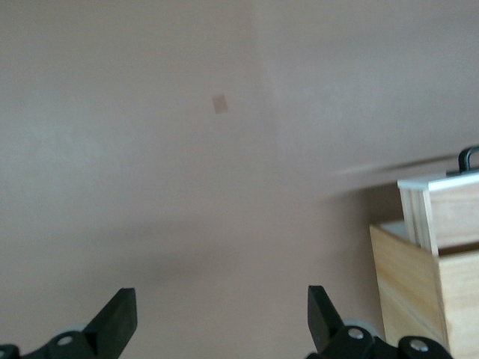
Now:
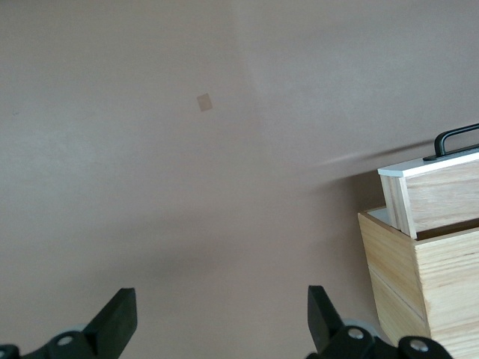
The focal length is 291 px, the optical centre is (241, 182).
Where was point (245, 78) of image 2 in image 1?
[263, 81]
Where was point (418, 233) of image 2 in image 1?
[440, 250]
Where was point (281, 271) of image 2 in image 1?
[287, 283]
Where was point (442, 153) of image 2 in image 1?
[467, 169]
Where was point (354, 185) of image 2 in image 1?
[367, 198]
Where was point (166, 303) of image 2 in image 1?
[165, 310]
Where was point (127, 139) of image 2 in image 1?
[137, 136]
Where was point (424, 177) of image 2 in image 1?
[446, 192]
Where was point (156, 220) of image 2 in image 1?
[161, 222]
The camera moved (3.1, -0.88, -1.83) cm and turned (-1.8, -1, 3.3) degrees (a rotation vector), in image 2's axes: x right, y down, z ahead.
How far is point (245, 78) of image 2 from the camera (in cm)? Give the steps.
Match in image 1: (263, 81)
Lens distortion: small
Without the rotation = (263, 81) rotated by (1.8, 1, -3.3) degrees = (262, 69)
Disparity in x = 262 − 245 = 17 px
Pixels from centre = 262 − 241 = 21 px
Depth = (focal length × move right − pixels from centre × move ahead) ÷ disparity = (291 × 3.1 − 21 × (-1.83)) ÷ 17 = (902.1 − (-38.43)) ÷ 17 = 940.53 ÷ 17 = 55.3 cm
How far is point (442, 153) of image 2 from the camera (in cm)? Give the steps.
Match in image 1: (467, 169)
Lens distortion: small
Without the rotation = (467, 169) rotated by (1.8, 1, -3.3) degrees = (474, 146)
Disparity in x = 474 − 442 = 32 px
Pixels from centre = 474 − 241 = 233 px
Depth = (focal length × move right − pixels from centre × move ahead) ÷ disparity = (291 × 3.1 − 233 × (-1.83)) ÷ 32 = (902.1 − (-426.39)) ÷ 32 = 1328.49 ÷ 32 = 41.5 cm
